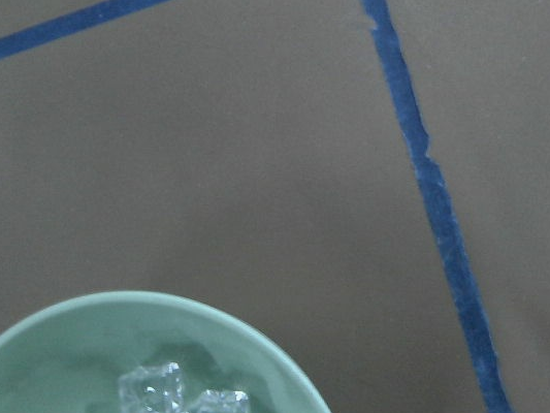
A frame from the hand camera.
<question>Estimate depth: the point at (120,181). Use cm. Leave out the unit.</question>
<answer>20.5</answer>
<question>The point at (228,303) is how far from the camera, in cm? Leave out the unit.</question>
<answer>19.2</answer>
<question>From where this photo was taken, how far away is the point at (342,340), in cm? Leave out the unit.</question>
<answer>18.3</answer>
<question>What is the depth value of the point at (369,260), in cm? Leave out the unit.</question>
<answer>18.5</answer>
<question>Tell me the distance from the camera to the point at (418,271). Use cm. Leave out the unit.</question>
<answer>18.1</answer>
